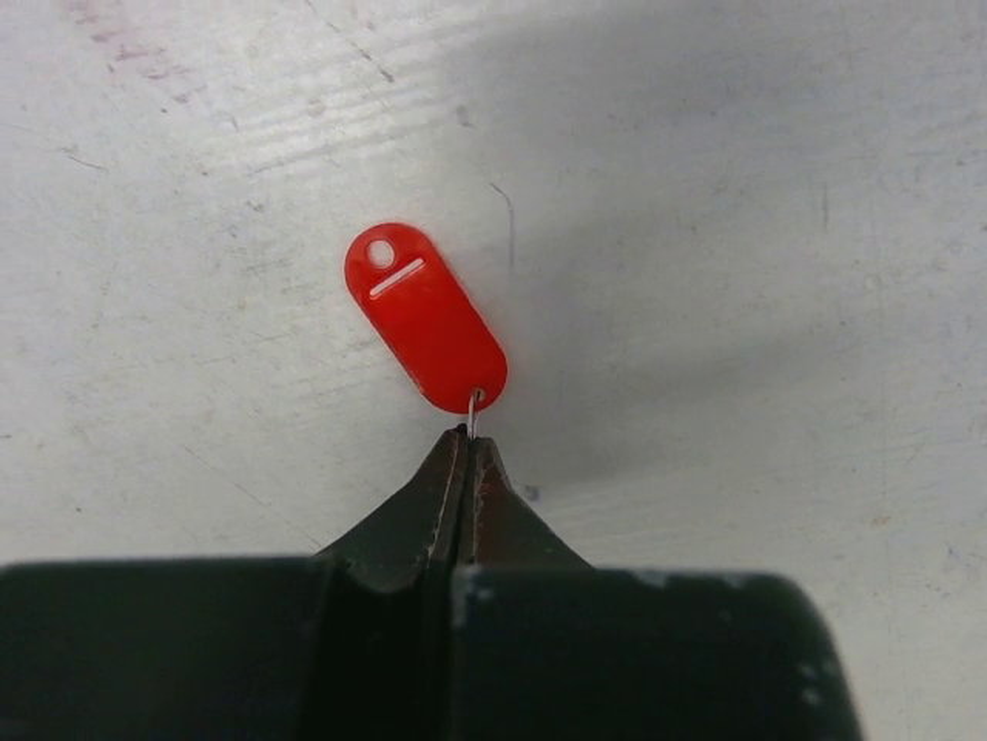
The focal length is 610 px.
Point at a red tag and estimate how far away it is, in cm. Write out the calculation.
Pixel: (403, 284)
Endpoints: (366, 230), (484, 406)
Size in the image = √((484 - 366)² + (406 - 230)²) = 212 px
Real size ≈ 4.9 cm
Distance = focal length × real size / size in the image = 610 × 4.9 / 212 = 14.1 cm
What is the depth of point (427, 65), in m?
0.122
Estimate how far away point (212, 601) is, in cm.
3.3
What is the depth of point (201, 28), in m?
0.121
